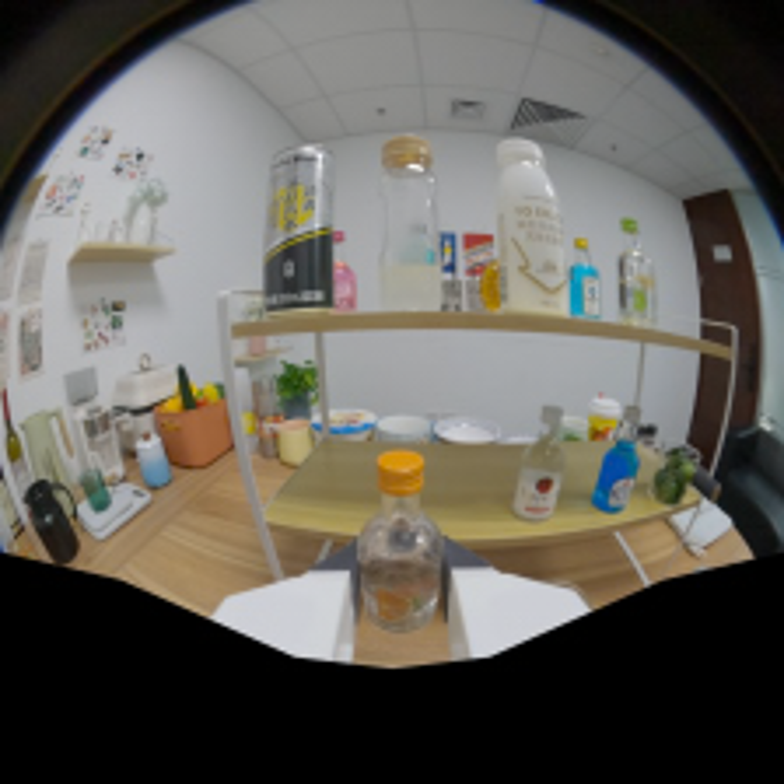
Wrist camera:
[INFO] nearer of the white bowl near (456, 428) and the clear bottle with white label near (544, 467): clear bottle with white label
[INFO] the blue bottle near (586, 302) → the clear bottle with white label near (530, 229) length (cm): 15
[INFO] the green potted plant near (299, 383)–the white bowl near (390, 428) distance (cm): 87
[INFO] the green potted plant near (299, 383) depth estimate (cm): 142
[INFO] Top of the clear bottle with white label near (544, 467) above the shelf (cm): 9
